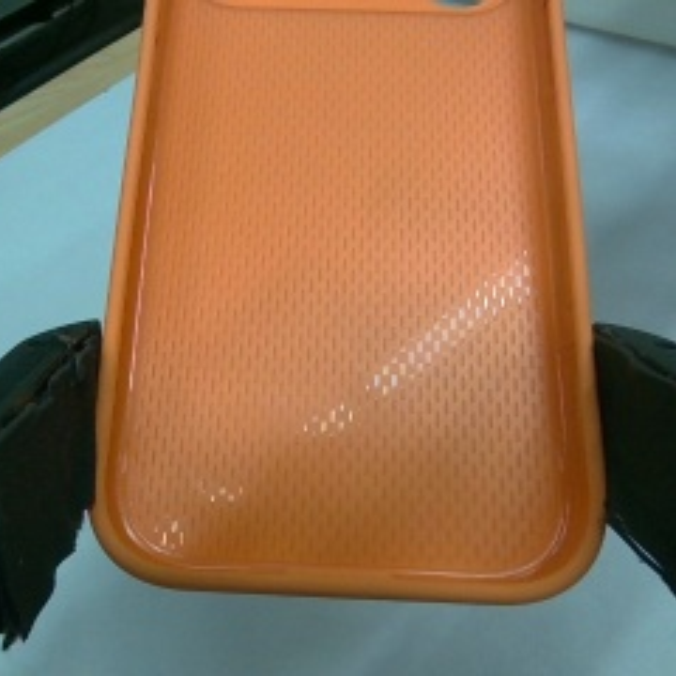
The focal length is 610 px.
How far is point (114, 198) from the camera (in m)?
0.315
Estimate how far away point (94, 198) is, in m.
0.318
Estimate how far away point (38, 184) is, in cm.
33.7
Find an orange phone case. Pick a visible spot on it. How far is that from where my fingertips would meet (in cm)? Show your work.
Where the fingertips would meet: at (336, 379), depth ≈ 11.4 cm
Orange phone case: at (347, 418), depth ≈ 9.3 cm
Forward = object depth − fingertip depth = 9.3 − 11.4 = -2.1 cm
Right of the fingertips ≈ 0.0 cm
Down from the fingertips ≈ 0.5 cm
Straight-line distance = √(forward² + right² + down²) = √((-2.1)² + 0.0² + 0.5²) = 2.2 cm
